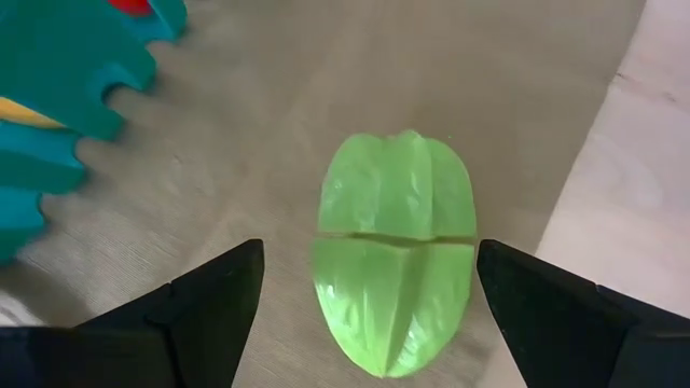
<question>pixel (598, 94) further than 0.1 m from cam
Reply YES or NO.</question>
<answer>YES.</answer>
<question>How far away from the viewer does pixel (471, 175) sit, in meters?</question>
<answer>About 0.138 m.</answer>
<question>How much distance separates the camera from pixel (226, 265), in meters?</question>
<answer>About 0.084 m.</answer>
